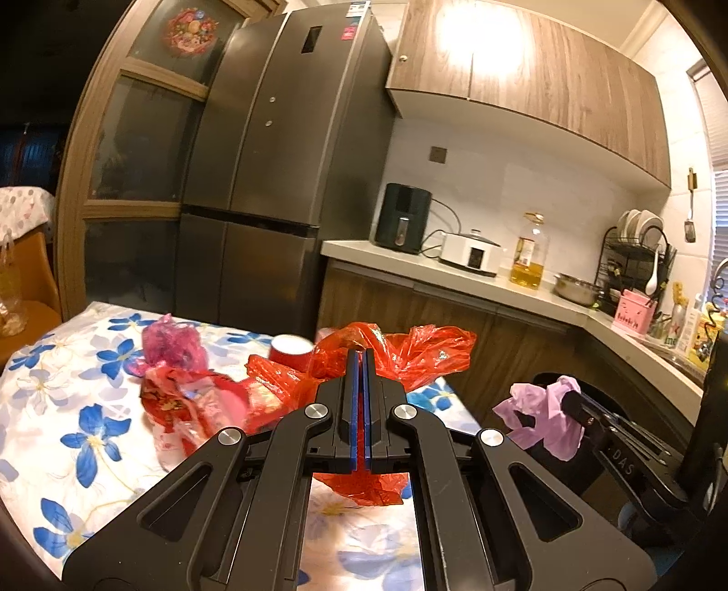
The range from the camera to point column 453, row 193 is 1311 mm.
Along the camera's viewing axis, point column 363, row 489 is 113 mm out.
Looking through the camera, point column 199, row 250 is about 1005 mm away.
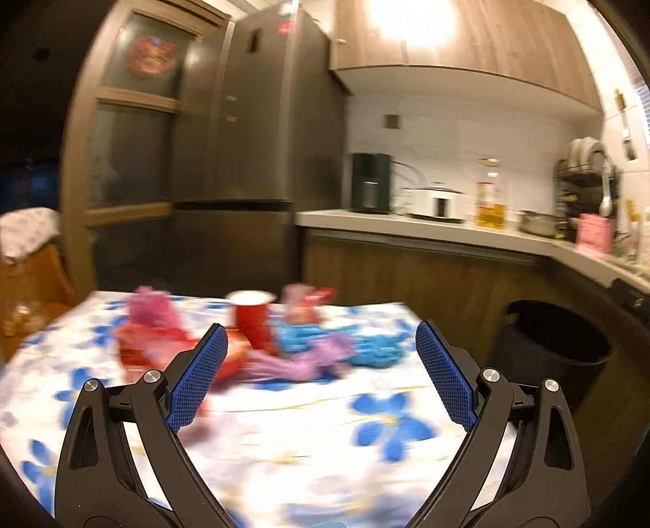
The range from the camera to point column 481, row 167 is 948 mm.
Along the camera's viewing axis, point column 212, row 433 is 172 mm out.
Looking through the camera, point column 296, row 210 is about 923 mm away.
